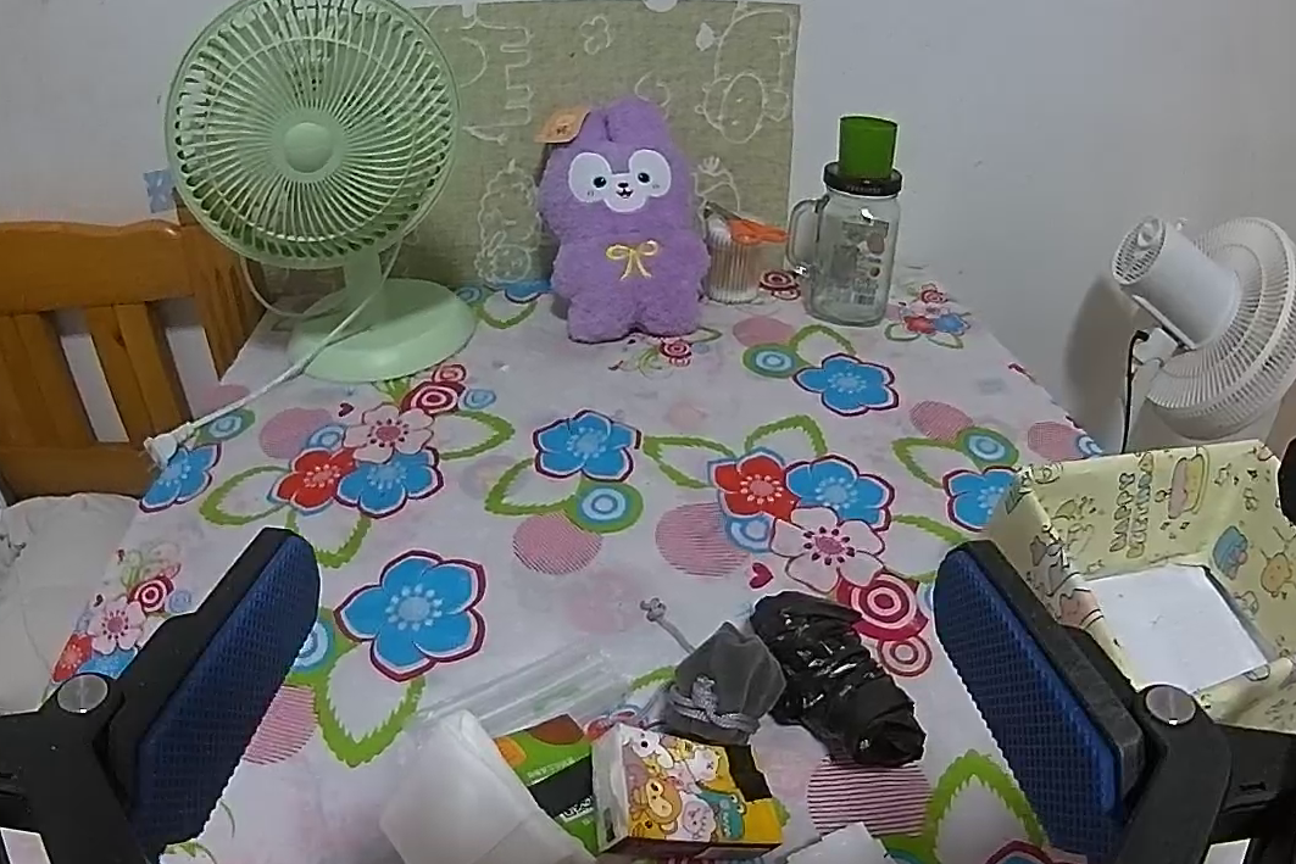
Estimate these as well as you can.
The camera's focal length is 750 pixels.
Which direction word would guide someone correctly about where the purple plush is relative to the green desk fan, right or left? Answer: right
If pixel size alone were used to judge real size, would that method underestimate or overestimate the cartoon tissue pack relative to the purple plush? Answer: overestimate
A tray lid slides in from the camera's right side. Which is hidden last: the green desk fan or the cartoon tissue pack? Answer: the green desk fan
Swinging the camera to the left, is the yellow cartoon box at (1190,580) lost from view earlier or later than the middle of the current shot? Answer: earlier
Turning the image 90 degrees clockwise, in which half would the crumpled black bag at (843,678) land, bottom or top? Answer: bottom
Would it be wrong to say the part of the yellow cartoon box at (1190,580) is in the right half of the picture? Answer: no
